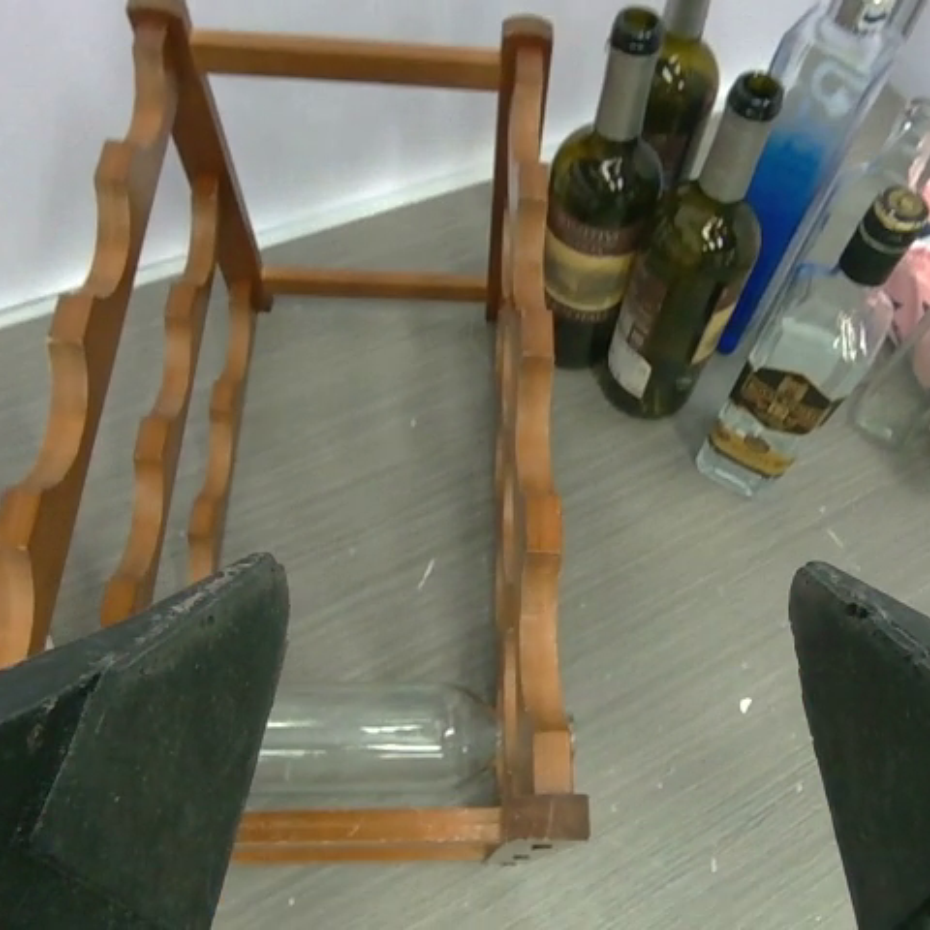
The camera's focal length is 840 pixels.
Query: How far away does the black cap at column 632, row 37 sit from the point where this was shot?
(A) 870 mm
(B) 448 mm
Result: (B)
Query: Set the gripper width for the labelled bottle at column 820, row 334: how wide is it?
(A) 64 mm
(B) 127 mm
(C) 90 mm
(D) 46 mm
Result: (A)
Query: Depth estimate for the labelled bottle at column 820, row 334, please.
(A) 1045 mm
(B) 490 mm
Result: (B)
